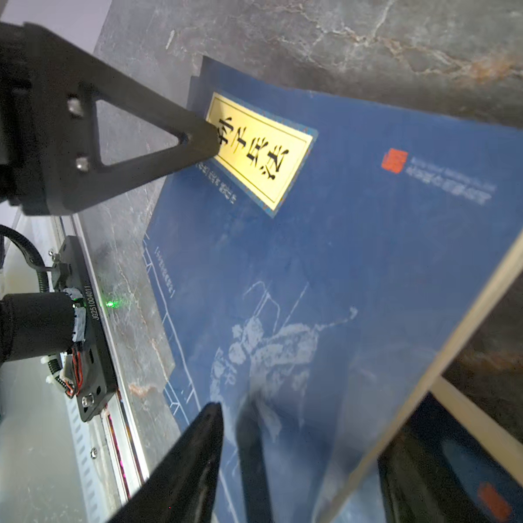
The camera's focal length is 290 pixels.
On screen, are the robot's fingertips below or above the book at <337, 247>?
below
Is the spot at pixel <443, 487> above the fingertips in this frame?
no
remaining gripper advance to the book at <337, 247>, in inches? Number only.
1.0
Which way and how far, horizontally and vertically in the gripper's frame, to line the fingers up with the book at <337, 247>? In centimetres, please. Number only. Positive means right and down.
1.5, -4.5
